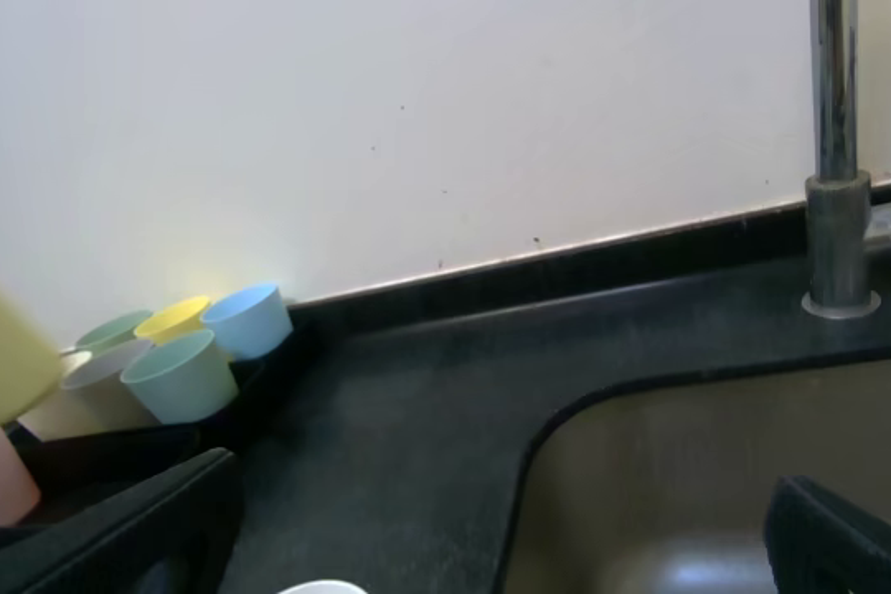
The forward offset of the faucet at (857, 231) from the gripper's fingertips along the gripper's pointing direction is 27.1 centimeters.
Horizontally, the faucet at (857, 231) is offset from the gripper to the right.
